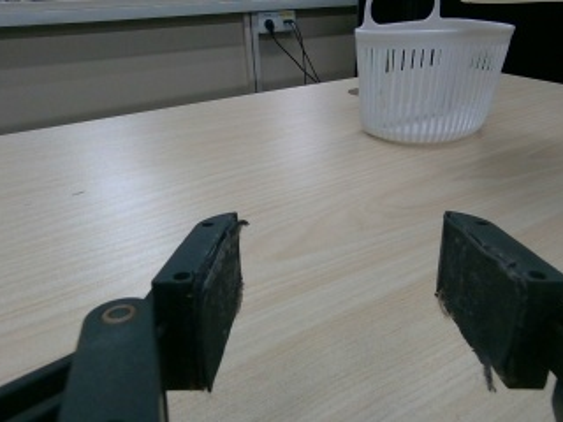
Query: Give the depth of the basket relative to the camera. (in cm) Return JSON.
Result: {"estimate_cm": 31}
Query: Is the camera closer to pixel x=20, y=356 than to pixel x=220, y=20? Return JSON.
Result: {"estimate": true}
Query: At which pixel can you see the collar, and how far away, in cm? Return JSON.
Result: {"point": null, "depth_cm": null}
